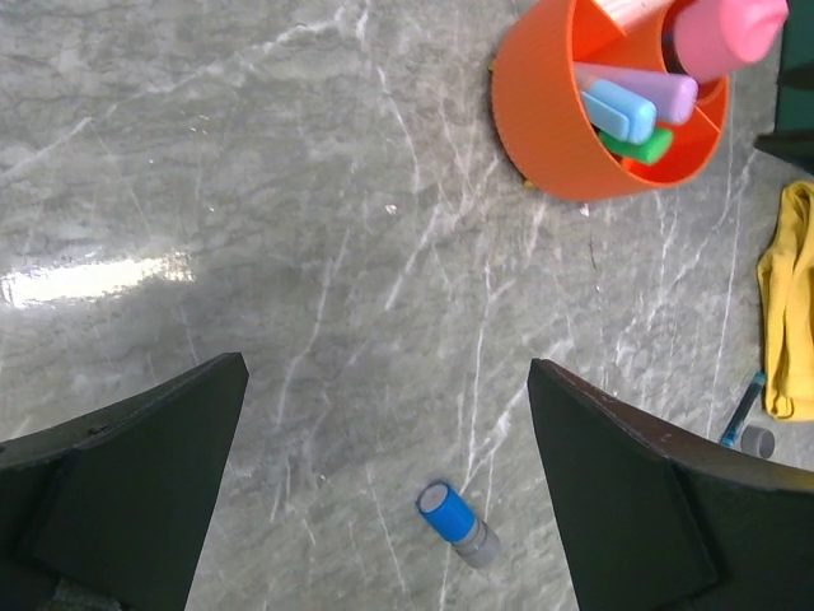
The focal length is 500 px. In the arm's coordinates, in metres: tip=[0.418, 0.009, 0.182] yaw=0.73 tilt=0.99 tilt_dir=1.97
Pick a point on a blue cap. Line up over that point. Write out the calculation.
Blue cap: pixel (441, 508)
Going straight down, the gripper lands at: (272, 344)
Offset right in the image: about 0.107 m
Offset up in the image: about -0.107 m
Image right, in the arm's axes = (cos(yaw), sin(yaw)) = (cos(0.73), sin(0.73)) = (0.745, 0.667)
Image up, in the arm's axes = (-sin(yaw), cos(yaw)) = (-0.667, 0.745)
Move = offset right * image right + offset up * image up = 0.107 * (0.745, 0.667) + (-0.107) * (-0.667, 0.745) = (0.151, -0.008) m
Goal = tip + move = (0.418, 0.009) + (0.151, -0.008) = (0.569, 0.001) m
Length of the move = sqrt(0.151^2 + (-0.008)^2) = 0.151 m
Lined up to begin with (within 0.02 m)? 0.151 >= 0.02, so no
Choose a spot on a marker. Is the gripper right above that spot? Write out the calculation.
Marker: pixel (617, 111)
Going straight down, the gripper lands at: (272, 344)
Offset right in the image: about 0.152 m
Offset up in the image: about 0.127 m
Image right, in the arm's axes = (cos(yaw), sin(yaw)) = (cos(0.73), sin(0.73)) = (0.745, 0.667)
Image up, in the arm's axes = (-sin(yaw), cos(yaw)) = (-0.667, 0.745)
Move = offset right * image right + offset up * image up = 0.152 * (0.745, 0.667) + 0.127 * (-0.667, 0.745) = (0.029, 0.196) m
Goal = tip + move = (0.418, 0.009) + (0.029, 0.196) = (0.447, 0.205) m
Length of the move = sqrt(0.029^2 + 0.196^2) = 0.198 m
Lined up (within 0.02 m)? 0.198 >= 0.02, so no
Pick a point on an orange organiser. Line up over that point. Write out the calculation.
Orange organiser: pixel (547, 133)
Going straight down, the gripper lands at: (272, 344)
Offset right in the image: about 0.152 m
Offset up in the image: about 0.134 m
Image right, in the arm's axes = (cos(yaw), sin(yaw)) = (cos(0.73), sin(0.73)) = (0.745, 0.667)
Image up, in the arm's axes = (-sin(yaw), cos(yaw)) = (-0.667, 0.745)
Move = offset right * image right + offset up * image up = 0.152 * (0.745, 0.667) + 0.134 * (-0.667, 0.745) = (0.024, 0.201) m
Goal = tip + move = (0.418, 0.009) + (0.024, 0.201) = (0.442, 0.210) m
Length of the move = sqrt(0.024^2 + 0.201^2) = 0.202 m
Lined up to begin with (within 0.02 m)? 0.202 >= 0.02, so no
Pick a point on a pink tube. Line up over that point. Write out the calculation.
Pink tube: pixel (721, 37)
Going straight down, the gripper lands at: (272, 344)
Offset right in the image: about 0.194 m
Offset up in the image: about 0.163 m
Image right, in the arm's axes = (cos(yaw), sin(yaw)) = (cos(0.73), sin(0.73)) = (0.745, 0.667)
Image up, in the arm's axes = (-sin(yaw), cos(yaw)) = (-0.667, 0.745)
Move = offset right * image right + offset up * image up = 0.194 * (0.745, 0.667) + 0.163 * (-0.667, 0.745) = (0.036, 0.251) m
Goal = tip + move = (0.418, 0.009) + (0.036, 0.251) = (0.454, 0.260) m
Length of the move = sqrt(0.036^2 + 0.251^2) = 0.254 m
Lined up to begin with (within 0.02 m)? 0.254 >= 0.02, so no
